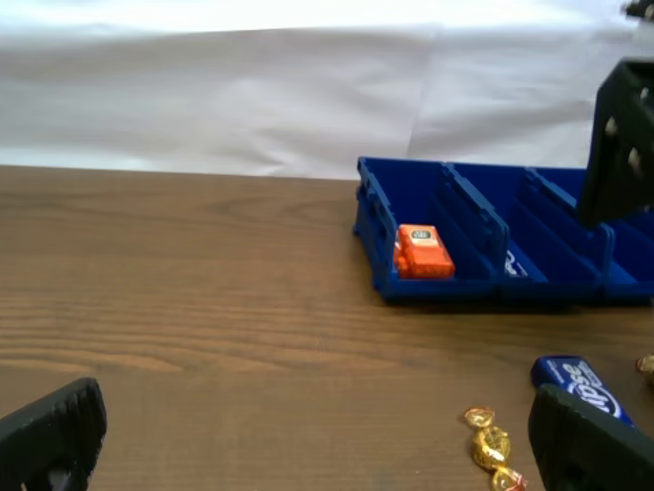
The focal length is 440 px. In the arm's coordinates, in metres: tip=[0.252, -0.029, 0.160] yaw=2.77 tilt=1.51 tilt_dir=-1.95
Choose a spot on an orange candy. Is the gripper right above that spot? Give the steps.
Orange candy: pixel (424, 253)
Spot straight below the gripper: below the image
Offset right in the image ≈ 0.098 m
Offset up in the image ≈ 0.275 m
Image right, in the arm's axes = (cos(yaw), sin(yaw)) = (cos(2.77), sin(2.77)) = (-0.932, 0.363)
Image up, in the arm's axes = (-sin(yaw), cos(yaw)) = (-0.363, -0.932)
Move = offset right × image right + offset up × image up = 0.098 × (-0.932, 0.363) + 0.275 × (-0.363, -0.932) = (-0.191, -0.221) m
New position = tip + move = (0.252, -0.029) + (-0.191, -0.221) = (0.061, -0.250) m
Distance to move = √((-0.191)² + (-0.221)²) = 0.292 m
Lined up (within 0.02 m)? 0.292 ≥ 0.02, so no
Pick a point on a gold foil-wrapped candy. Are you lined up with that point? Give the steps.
Gold foil-wrapped candy: pixel (491, 442)
Spot straight below the gripper: below the image
Offset right in the image ≈ 0.125 m
Offset up in the image ≈ 0.120 m
Image right, in the arm's axes = (cos(yaw), sin(yaw)) = (cos(2.77), sin(2.77)) = (-0.932, 0.363)
Image up, in the arm's axes = (-sin(yaw), cos(yaw)) = (-0.363, -0.932)
Move = offset right × image right + offset up × image up = 0.125 × (-0.932, 0.363) + 0.120 × (-0.363, -0.932) = (-0.160, -0.066) m
New position = tip + move = (0.252, -0.029) + (-0.160, -0.066) = (0.092, -0.095) m
Distance to move = √((-0.160)² + (-0.066)²) = 0.173 m
Lined up (within 0.02 m)? 0.173 ≥ 0.02, so no
